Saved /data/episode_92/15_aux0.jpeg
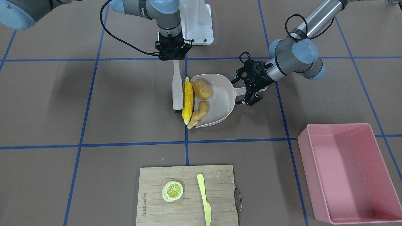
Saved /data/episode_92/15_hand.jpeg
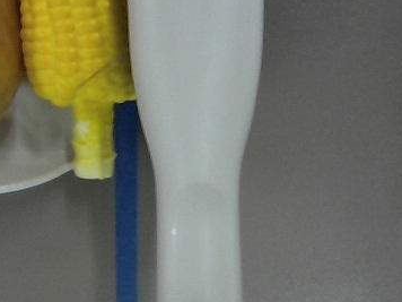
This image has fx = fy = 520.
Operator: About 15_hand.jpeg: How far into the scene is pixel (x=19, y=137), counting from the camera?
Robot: 0.221 m
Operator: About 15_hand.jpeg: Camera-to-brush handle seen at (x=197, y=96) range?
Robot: 0.139 m
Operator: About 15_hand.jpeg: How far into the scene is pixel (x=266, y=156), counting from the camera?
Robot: 0.230 m
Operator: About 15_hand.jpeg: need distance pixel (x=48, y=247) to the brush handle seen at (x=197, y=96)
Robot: 0.132 m
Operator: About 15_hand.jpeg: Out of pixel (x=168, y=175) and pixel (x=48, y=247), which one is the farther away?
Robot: Pixel (x=48, y=247)
